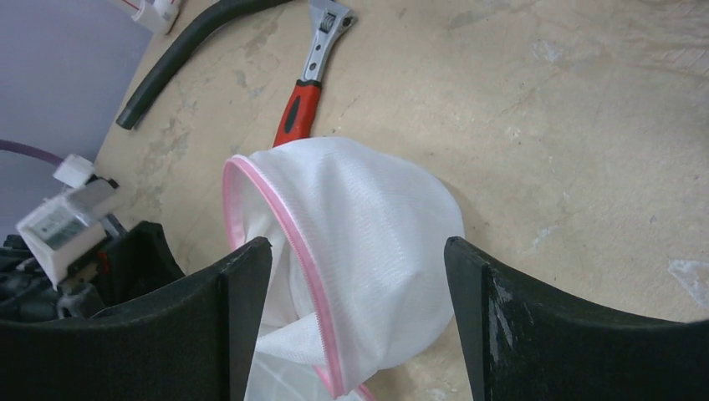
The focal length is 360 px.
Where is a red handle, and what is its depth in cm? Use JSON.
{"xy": [298, 114], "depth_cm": 35.5}
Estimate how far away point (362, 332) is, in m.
0.174
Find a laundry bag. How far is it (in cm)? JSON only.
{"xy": [355, 215], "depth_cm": 19.5}
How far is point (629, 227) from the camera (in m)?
0.213
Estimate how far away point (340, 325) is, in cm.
16.3
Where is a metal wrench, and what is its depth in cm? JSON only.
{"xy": [333, 18], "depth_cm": 36.3}
